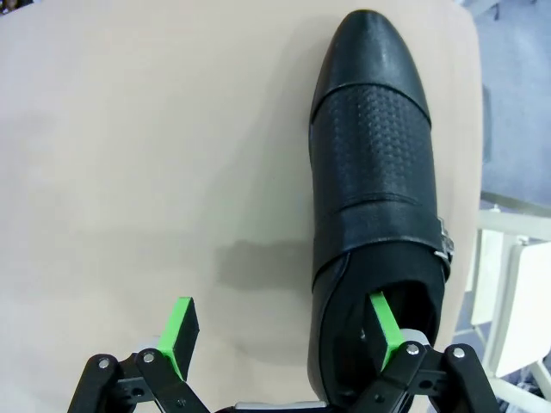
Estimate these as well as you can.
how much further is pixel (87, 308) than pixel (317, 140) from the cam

4.7 centimetres.

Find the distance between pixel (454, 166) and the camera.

21.6 centimetres.

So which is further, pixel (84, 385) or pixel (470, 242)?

Pixel (470, 242).

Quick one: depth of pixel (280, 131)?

21.1 centimetres.

